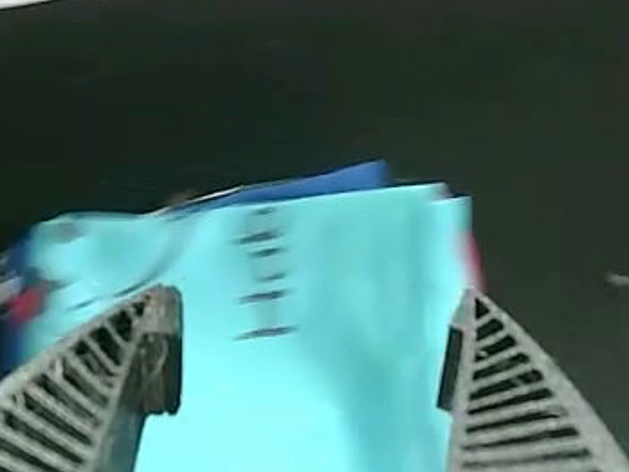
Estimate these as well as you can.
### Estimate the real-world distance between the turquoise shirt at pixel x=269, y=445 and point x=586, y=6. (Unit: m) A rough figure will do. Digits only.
0.36

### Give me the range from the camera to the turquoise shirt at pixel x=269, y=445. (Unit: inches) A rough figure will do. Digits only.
13

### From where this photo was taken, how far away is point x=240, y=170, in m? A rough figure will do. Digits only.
0.43

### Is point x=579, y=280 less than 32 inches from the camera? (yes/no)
Yes

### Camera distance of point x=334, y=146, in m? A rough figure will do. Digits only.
0.45

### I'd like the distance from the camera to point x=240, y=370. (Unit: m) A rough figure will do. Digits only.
0.34

